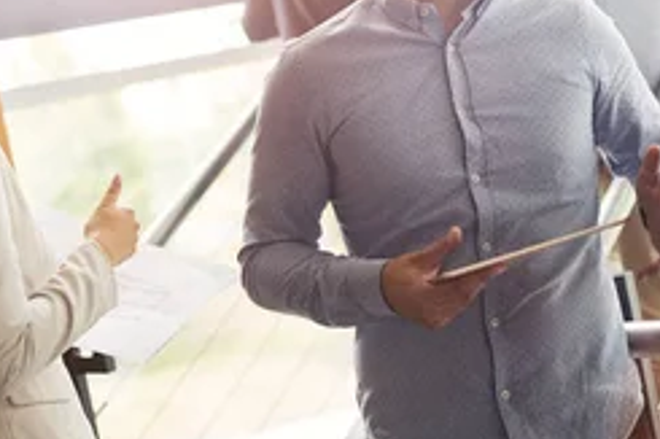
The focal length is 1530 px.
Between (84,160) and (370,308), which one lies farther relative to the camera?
(84,160)

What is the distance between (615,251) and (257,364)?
1844 millimetres

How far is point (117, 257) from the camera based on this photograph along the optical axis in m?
2.03

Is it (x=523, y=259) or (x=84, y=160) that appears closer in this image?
(x=523, y=259)

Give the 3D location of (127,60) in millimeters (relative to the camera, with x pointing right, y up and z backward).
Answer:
(-444, 351, -3394)

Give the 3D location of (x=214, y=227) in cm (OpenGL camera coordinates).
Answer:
(-26, -2, -351)

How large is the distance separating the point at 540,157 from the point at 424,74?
0.18 metres

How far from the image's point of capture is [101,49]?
10.7ft

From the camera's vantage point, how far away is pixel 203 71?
370cm

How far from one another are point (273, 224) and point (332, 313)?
0.17m

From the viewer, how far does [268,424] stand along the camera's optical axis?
418cm

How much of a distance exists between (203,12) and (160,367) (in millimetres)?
871

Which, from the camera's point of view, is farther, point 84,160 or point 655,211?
point 84,160

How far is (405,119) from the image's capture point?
6.34 feet

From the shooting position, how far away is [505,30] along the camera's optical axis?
76.0 inches

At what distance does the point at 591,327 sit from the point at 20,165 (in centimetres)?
145

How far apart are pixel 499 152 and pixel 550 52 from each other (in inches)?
5.7

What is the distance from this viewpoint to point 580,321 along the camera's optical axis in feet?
6.43

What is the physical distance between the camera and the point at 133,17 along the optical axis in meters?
3.38

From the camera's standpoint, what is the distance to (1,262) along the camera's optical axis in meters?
1.87

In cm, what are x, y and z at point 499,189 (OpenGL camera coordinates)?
(21, 4, -192)
